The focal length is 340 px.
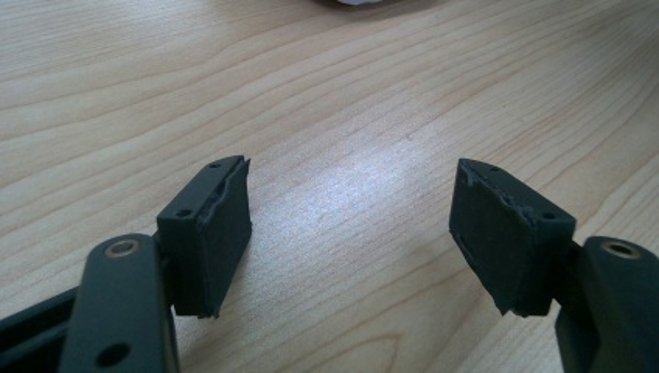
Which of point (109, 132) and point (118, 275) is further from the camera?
point (109, 132)

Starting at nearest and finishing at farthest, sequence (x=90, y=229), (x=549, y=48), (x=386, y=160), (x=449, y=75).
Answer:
(x=90, y=229), (x=386, y=160), (x=449, y=75), (x=549, y=48)

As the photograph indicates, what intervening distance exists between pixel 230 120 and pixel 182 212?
0.065 meters

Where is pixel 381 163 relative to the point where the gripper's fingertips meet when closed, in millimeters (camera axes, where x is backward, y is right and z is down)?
(-14, 9, -10)

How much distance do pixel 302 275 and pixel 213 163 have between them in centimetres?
4.2

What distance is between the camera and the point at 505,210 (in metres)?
0.074

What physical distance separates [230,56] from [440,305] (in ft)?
0.402

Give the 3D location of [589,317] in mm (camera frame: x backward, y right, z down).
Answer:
(-61, 47, 24)

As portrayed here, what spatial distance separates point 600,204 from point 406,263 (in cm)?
8.8

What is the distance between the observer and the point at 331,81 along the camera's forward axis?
5.55 inches

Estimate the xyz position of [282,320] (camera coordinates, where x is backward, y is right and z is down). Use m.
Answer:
(-0.095, -0.013, 0.038)

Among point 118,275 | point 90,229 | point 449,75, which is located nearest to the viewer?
point 118,275

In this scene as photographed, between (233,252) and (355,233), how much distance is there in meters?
0.042

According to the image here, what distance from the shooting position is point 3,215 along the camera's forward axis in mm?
96

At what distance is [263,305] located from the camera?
0.096m

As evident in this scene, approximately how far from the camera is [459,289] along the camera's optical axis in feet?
0.351

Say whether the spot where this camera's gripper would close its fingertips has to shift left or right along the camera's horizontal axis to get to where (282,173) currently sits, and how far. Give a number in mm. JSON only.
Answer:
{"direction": "left", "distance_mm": 26}

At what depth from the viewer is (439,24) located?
0.565ft

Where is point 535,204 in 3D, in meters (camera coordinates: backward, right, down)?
(-0.072, 0.044, 0.004)

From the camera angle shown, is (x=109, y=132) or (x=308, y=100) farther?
(x=308, y=100)

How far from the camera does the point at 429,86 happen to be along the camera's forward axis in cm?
14.9

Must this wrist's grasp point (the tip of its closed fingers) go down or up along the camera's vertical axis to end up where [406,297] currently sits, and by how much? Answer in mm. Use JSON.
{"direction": "down", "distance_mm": 32}

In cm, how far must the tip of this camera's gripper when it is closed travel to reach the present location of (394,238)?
1.9

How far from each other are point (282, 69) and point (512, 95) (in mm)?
105

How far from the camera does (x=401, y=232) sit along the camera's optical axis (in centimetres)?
11.3

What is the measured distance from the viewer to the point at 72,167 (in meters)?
0.106

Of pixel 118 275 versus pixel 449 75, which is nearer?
pixel 118 275
